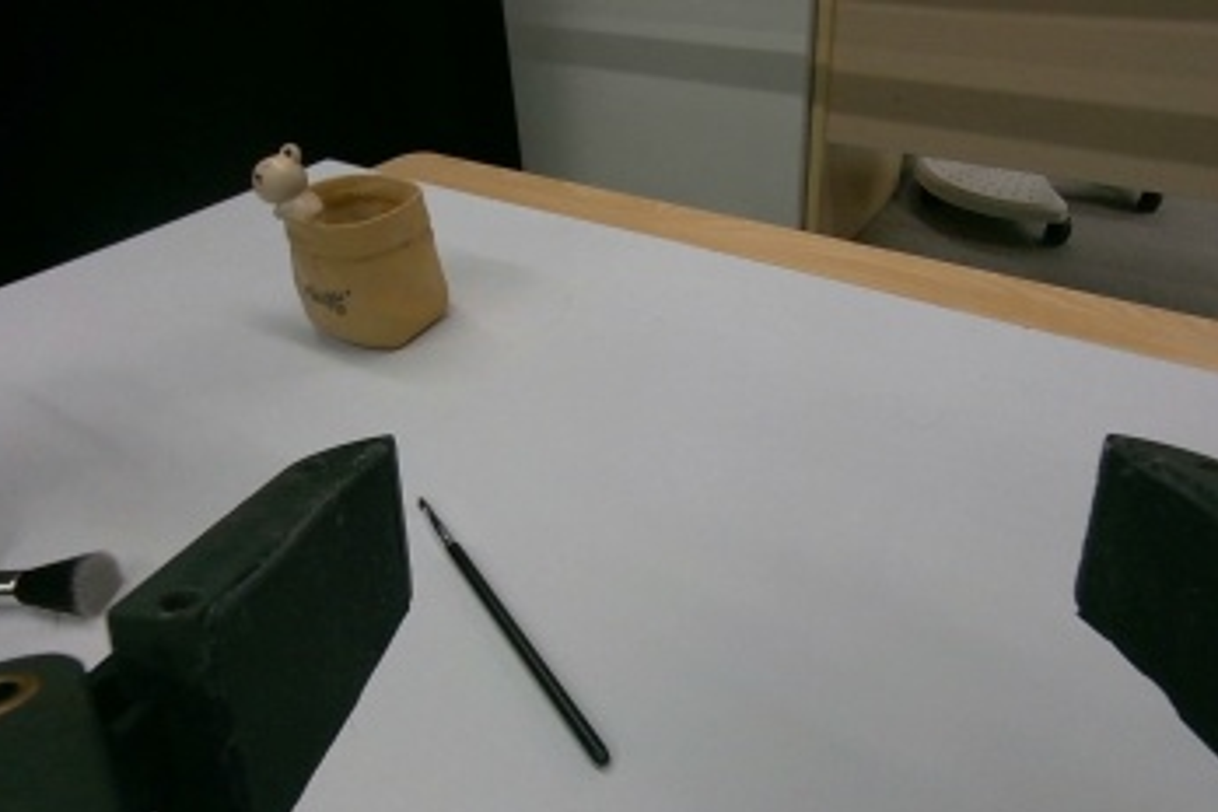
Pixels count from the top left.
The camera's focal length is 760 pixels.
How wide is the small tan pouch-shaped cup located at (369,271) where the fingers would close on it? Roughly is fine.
roughly 8 centimeters
